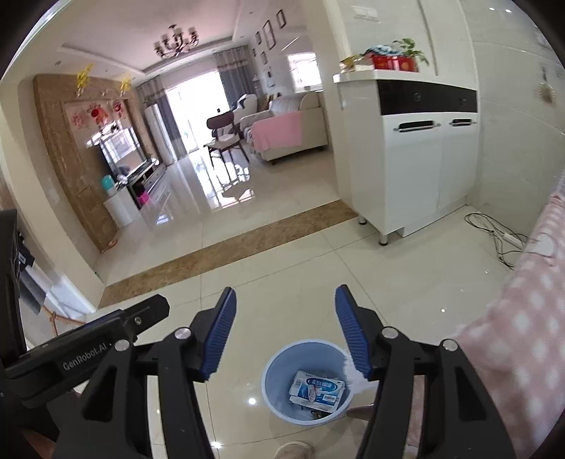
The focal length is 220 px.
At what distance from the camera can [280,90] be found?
3.409 metres

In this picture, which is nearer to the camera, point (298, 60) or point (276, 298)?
point (276, 298)

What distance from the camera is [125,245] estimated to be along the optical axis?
187.3 centimetres

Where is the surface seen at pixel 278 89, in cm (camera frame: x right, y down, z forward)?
(-11.3, -281.0, 344.8)

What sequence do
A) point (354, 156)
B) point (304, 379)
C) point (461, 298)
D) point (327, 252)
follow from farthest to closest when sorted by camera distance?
point (327, 252) > point (354, 156) > point (461, 298) > point (304, 379)

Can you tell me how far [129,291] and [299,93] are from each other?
9.206ft

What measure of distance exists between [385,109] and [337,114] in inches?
18.03

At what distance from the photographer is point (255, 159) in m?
2.922

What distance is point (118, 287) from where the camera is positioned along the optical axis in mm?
1334

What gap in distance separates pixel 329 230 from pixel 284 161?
61.51 inches

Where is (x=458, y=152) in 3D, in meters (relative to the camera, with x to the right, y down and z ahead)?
(0.972, -0.474, 0.855)

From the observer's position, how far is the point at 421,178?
0.885 meters

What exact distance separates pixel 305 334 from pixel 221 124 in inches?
105.21

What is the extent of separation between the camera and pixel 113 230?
7.390 feet

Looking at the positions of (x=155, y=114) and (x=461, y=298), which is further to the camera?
(x=155, y=114)

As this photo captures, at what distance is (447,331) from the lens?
0.632 m

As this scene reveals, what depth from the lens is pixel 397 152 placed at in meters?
0.772

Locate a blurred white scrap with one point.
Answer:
(355, 376)

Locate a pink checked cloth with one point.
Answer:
(523, 335)
